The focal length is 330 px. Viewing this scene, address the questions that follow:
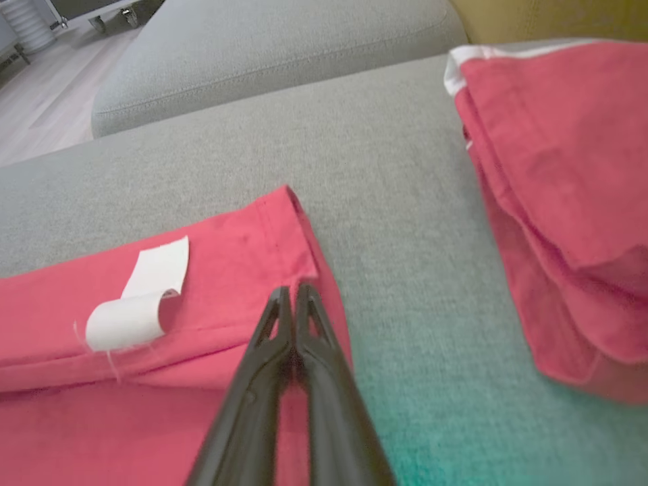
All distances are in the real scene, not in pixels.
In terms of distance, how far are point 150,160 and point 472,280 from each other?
0.23 meters

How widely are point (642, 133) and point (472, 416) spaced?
110mm

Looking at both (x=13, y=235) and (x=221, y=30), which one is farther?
(x=221, y=30)

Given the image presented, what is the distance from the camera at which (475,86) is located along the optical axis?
0.14 metres

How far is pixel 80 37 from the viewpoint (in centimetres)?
234.4

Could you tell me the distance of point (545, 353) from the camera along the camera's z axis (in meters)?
0.11

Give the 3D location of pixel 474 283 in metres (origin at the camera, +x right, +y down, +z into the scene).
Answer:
(0.059, 0.016, 0.137)

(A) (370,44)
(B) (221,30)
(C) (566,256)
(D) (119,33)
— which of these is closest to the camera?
(C) (566,256)

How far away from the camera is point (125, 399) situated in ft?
0.35

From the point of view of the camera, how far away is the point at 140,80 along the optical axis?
45.6 cm

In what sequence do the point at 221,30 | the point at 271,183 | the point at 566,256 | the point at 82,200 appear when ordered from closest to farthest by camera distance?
the point at 566,256 → the point at 271,183 → the point at 82,200 → the point at 221,30

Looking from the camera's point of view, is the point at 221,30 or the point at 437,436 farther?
the point at 221,30

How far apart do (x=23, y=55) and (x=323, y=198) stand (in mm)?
3302

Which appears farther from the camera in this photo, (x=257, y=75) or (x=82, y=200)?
(x=257, y=75)

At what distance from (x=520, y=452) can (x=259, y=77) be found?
45.3cm

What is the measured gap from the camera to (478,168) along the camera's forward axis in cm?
14.1

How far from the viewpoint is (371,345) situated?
0.12 m

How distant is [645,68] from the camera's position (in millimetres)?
136

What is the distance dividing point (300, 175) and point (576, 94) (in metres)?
0.12

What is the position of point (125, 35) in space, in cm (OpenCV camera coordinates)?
(-125.7, -132.0, 205.5)

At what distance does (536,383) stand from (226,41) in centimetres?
51.1

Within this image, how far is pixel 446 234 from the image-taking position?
15.3 cm

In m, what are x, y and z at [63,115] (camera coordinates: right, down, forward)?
(-1.168, -0.581, 1.409)
